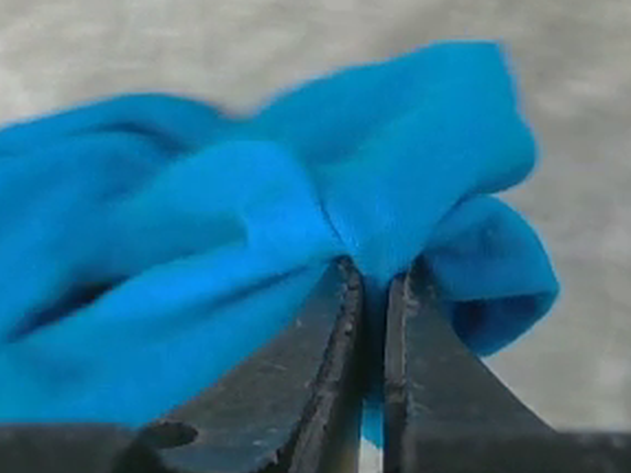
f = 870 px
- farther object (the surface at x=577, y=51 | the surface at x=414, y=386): the surface at x=577, y=51
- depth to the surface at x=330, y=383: 9.4 cm
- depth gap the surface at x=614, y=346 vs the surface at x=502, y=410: 33.3 cm
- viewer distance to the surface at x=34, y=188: 50.3 cm
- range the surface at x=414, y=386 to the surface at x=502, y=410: 1.1 cm
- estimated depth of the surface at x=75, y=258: 49.1 cm
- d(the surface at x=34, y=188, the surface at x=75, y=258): 4.9 cm
